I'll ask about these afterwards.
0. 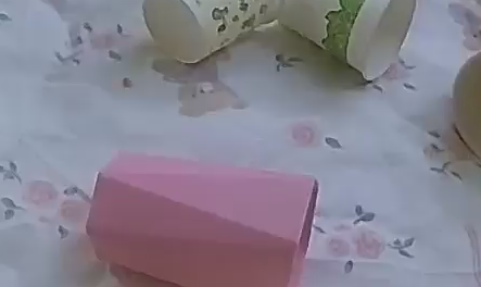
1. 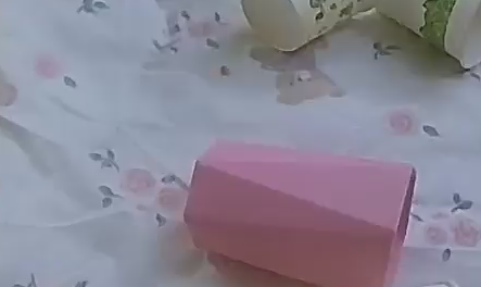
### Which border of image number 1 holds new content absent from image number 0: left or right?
left

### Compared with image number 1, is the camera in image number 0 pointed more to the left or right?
right

